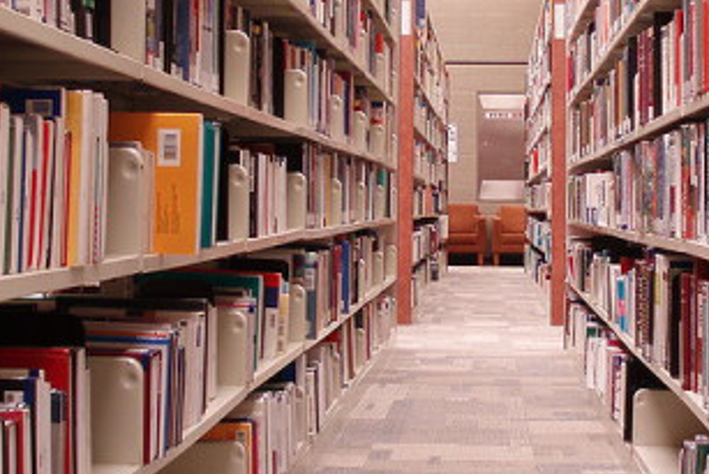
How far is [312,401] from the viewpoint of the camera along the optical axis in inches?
134

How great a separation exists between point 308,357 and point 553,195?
11.0 feet

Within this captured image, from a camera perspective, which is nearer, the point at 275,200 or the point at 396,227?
the point at 275,200

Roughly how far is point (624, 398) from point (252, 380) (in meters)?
1.41

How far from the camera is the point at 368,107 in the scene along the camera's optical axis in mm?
5108

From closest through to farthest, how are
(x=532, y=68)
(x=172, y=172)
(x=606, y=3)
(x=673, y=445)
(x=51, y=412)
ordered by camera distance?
(x=51, y=412) → (x=172, y=172) → (x=673, y=445) → (x=606, y=3) → (x=532, y=68)

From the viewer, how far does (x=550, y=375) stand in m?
4.89

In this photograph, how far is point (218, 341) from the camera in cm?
247

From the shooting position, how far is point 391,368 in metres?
5.13

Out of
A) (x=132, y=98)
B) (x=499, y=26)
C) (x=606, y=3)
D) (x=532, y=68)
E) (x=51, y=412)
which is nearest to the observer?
(x=51, y=412)

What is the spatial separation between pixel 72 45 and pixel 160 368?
26.4 inches

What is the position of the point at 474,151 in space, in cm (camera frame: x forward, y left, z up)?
(1299, -160, 113)

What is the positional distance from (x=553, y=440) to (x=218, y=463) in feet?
5.17

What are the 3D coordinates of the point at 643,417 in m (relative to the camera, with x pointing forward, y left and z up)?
(3.08, -0.92, -0.57)

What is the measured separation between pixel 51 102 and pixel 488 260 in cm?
1211

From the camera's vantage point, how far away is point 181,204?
6.39 feet

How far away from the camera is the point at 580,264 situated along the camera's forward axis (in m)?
4.86

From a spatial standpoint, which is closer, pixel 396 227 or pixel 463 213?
pixel 396 227

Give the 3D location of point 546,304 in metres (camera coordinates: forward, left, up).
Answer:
(7.96, -1.57, -0.55)

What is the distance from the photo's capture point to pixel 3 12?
1.21m

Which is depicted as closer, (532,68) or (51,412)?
(51,412)

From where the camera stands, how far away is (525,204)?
12671 millimetres

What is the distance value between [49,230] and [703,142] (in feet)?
4.65
